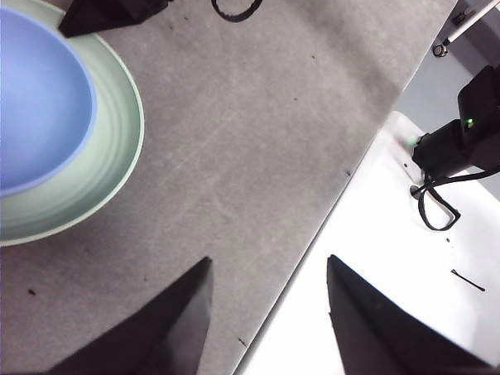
Query: Horizontally in the frame, is the hand to the right or left of the blue bowl at x=46, y=89?
Result: Right
Query: with the green plate at x=34, y=213 as reference, is the blue bowl at x=46, y=89 up or down in the image
Result: Up
Query: Does the hand show up to the right of the green plate at x=34, y=213 in the frame? Yes or no?
Result: Yes
Query: Does 2 inches of forward motion overshoot the green plate at x=34, y=213, in terms of where the gripper's fingertips end up? Yes or no?
Result: No
